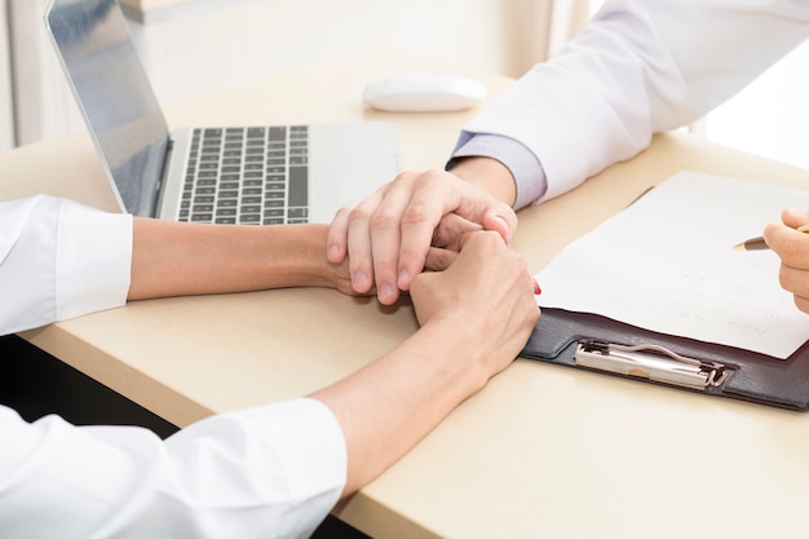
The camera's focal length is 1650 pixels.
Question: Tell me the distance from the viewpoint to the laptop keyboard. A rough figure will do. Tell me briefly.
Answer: Roughly 4ft.

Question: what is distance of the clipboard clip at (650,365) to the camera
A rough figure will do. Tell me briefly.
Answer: Roughly 4ft from the viewpoint.

